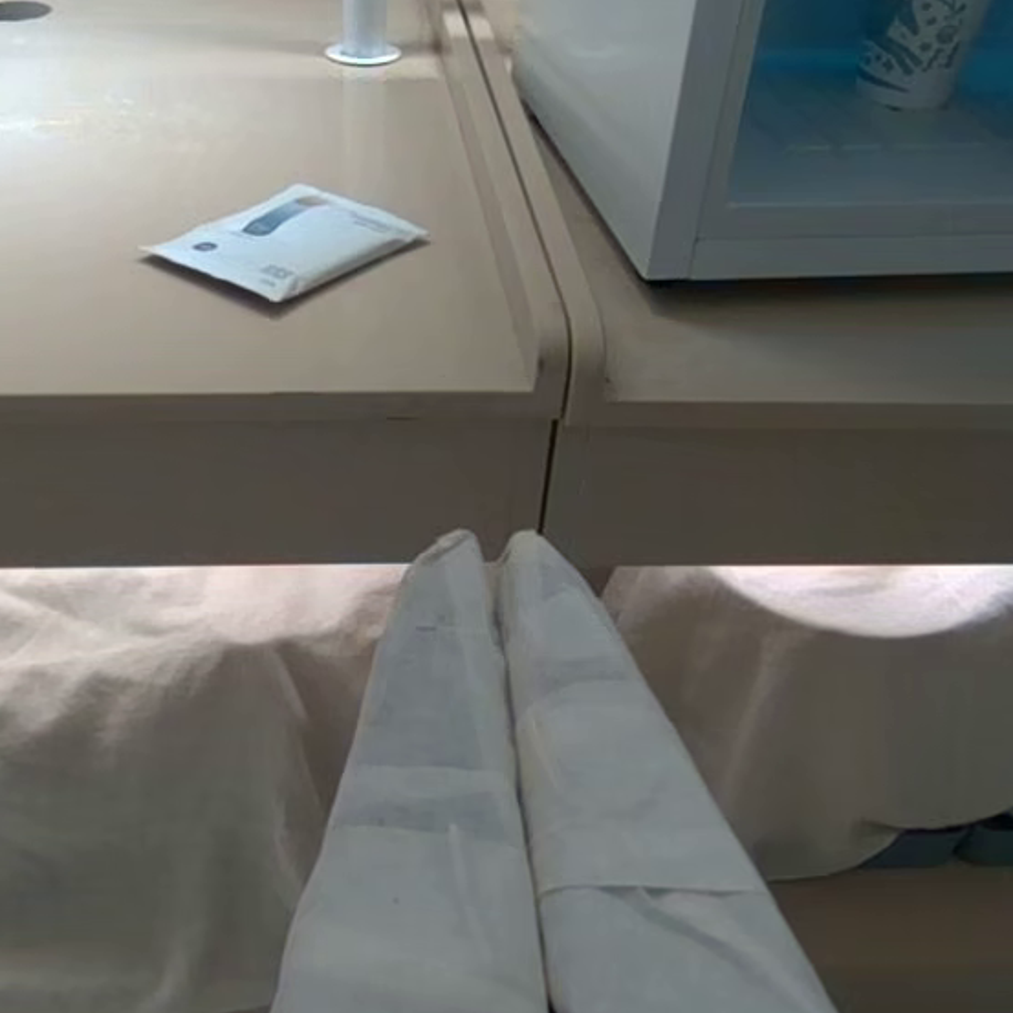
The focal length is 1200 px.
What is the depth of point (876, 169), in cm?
60.9
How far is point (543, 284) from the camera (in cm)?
55.9
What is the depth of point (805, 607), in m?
0.829
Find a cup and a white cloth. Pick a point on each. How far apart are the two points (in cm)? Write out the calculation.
Cup: at (920, 19), depth ≈ 63.9 cm
White cloth: at (894, 697), depth ≈ 83.9 cm
Offset across the image ≈ 38.1 cm
Depth offset = 83.9 − 63.9 = 20.0 cm
Straight-line distance = √(offset across the image² + depth offset²) = √(38.1² + 20.0²) = 43.0 cm
